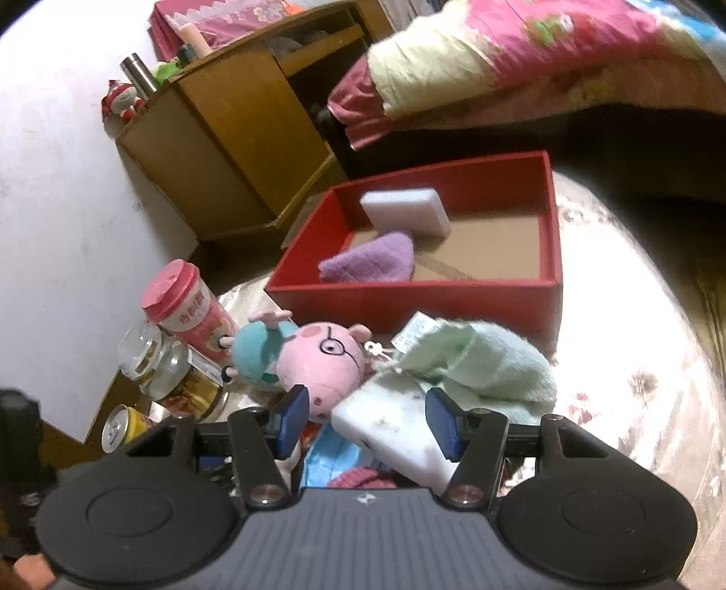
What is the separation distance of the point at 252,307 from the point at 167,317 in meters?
0.152

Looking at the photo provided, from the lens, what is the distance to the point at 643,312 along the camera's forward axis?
0.217 meters

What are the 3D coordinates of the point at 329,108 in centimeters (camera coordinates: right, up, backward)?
(-6.4, 35.9, -50.5)

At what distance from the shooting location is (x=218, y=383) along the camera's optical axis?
1.178 ft

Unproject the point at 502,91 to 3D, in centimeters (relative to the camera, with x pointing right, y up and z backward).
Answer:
(18.8, 30.8, -36.3)

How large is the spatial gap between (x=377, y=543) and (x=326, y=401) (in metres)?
0.189

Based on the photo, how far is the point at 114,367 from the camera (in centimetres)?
89.0

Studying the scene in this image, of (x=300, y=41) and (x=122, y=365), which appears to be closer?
(x=122, y=365)

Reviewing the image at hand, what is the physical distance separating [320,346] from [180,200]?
3.360ft

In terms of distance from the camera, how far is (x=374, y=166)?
0.554 m

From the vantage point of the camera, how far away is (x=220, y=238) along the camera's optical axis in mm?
1069

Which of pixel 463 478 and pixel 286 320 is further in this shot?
pixel 286 320

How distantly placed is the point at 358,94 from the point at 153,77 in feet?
2.366

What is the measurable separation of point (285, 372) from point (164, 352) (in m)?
0.147

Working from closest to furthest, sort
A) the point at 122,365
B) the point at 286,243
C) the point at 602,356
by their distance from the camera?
the point at 602,356
the point at 122,365
the point at 286,243

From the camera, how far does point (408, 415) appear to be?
0.659ft

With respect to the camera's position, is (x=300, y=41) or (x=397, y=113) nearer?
(x=397, y=113)

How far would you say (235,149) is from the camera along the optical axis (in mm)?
747

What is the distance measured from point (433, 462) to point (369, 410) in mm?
53

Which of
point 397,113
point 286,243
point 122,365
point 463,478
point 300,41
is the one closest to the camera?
point 463,478

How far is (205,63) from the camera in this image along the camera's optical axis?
600 mm

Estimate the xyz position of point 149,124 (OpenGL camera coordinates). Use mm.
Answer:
(-611, 540, -697)

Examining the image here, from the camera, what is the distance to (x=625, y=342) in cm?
21.4
